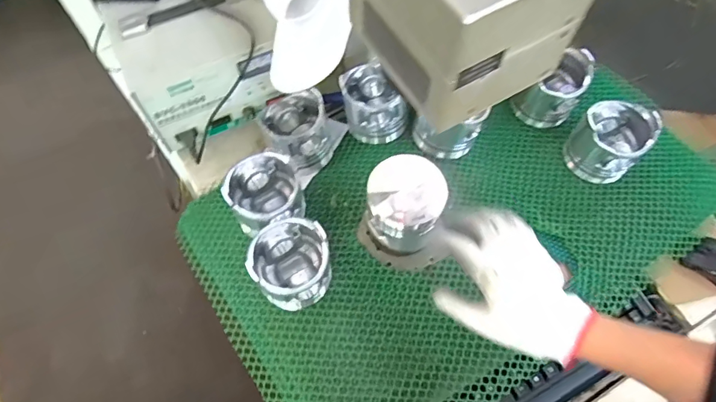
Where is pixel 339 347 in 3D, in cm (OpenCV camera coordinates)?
(-2.2, 17.3, 56.5)

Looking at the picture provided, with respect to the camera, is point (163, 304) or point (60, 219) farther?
point (60, 219)

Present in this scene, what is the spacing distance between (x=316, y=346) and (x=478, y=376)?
0.19 meters

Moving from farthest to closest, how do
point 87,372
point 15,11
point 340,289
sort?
point 15,11
point 87,372
point 340,289

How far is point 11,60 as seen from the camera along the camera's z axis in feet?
5.94

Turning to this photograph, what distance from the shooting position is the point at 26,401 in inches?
48.87

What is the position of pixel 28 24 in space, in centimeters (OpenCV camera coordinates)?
(-124.1, -66.4, 180.1)

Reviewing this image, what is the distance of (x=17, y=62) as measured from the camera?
1820 millimetres

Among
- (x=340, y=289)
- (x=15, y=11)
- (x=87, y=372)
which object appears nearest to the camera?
(x=340, y=289)

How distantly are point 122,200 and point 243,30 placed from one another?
65.67 inches

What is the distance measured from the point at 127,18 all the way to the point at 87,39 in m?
0.17

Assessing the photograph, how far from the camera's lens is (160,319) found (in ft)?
4.79

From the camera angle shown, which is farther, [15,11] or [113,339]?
[15,11]

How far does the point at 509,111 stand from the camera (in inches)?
28.24

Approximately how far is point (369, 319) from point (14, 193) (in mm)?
1861

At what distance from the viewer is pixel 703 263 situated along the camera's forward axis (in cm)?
65.5

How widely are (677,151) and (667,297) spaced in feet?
0.68

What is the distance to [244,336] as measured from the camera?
577 millimetres

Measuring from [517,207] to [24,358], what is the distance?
1333 millimetres

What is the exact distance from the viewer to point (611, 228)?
2.107 feet

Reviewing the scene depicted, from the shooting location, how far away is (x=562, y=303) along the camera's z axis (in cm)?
43.9

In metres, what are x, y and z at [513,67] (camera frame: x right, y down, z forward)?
(0.092, -0.079, 0.282)

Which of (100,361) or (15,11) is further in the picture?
(15,11)
